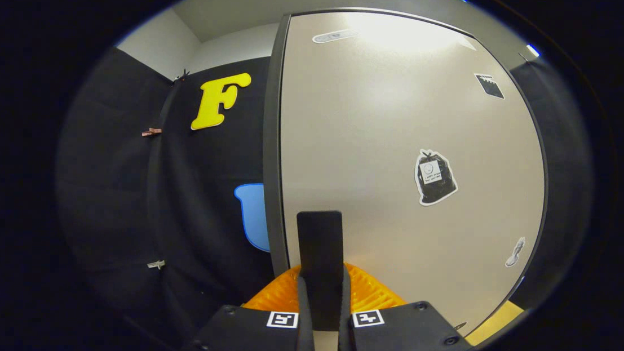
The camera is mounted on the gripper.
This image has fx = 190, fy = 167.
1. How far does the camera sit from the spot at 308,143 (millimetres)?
157 millimeters
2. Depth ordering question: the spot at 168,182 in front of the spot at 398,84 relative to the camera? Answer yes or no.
no
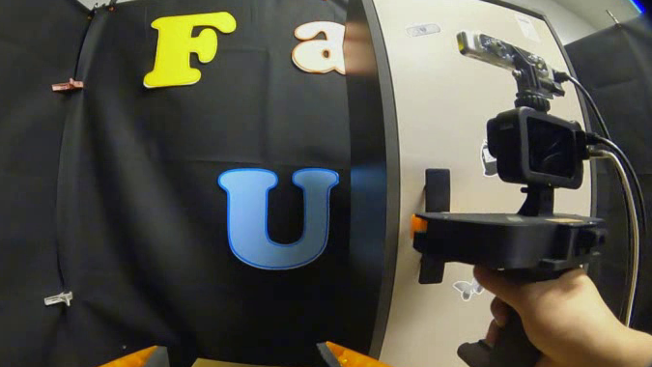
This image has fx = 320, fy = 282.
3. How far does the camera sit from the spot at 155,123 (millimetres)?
745 millimeters
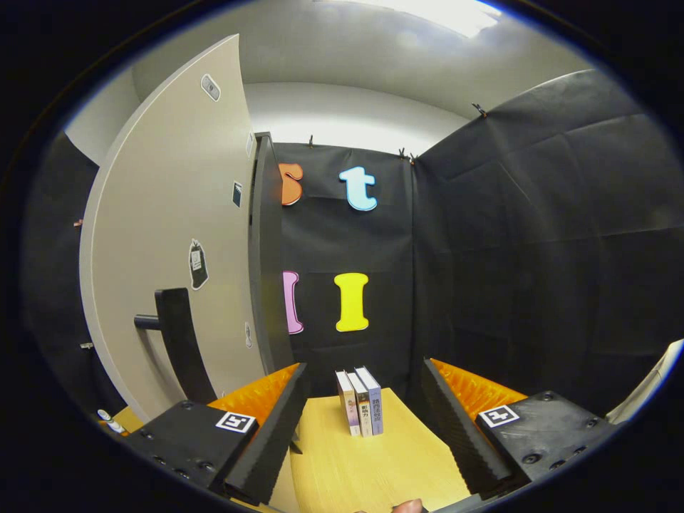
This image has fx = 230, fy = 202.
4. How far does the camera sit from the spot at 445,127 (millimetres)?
1496 millimeters
